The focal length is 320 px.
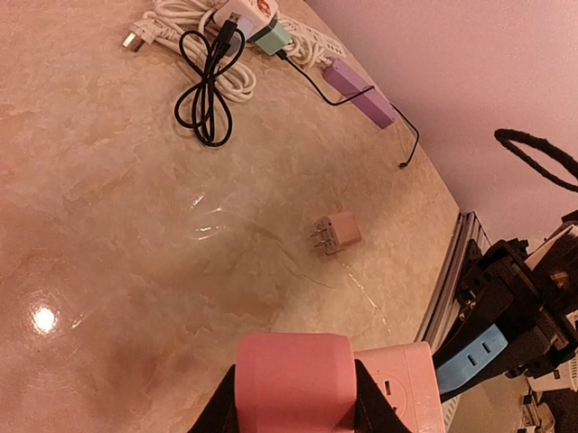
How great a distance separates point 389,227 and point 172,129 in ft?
1.093

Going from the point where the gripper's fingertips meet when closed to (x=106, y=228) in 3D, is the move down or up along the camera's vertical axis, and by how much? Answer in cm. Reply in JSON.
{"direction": "up", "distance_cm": 4.1}

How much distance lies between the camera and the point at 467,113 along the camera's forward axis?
0.627 meters

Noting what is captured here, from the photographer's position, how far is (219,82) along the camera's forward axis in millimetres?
337

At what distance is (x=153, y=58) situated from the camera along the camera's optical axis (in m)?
0.320

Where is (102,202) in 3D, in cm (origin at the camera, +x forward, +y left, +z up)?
(23.7, 15.8, 1.2)

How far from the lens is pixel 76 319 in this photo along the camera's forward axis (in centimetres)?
19.3

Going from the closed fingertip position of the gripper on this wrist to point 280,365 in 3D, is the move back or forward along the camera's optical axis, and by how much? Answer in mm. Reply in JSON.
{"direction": "back", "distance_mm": 17}

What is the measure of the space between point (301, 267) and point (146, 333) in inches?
6.88

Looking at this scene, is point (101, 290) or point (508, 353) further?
point (101, 290)

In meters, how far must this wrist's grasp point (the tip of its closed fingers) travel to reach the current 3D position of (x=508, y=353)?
0.144

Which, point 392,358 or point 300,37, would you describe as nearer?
point 392,358

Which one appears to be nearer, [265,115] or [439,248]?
[265,115]

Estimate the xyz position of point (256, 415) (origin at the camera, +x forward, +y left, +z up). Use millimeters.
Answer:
(72, 9, -52)

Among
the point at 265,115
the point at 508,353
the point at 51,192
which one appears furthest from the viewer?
the point at 265,115

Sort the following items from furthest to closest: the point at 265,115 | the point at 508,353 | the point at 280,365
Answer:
the point at 265,115
the point at 508,353
the point at 280,365

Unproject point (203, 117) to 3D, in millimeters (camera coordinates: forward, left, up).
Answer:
(326, 93, 107)

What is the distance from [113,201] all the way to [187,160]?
89mm

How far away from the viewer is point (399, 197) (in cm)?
52.0

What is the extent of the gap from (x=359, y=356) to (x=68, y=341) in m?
0.202

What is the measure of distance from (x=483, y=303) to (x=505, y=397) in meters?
0.645

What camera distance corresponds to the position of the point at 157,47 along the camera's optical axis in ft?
1.078

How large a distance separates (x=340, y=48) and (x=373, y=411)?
62.3 centimetres

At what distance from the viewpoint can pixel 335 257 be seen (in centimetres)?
37.4

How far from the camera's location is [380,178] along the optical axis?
505 millimetres

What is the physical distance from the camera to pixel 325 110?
0.484m

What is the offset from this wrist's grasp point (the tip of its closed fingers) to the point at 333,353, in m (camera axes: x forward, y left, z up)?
(-0.014, -0.011, 0.014)
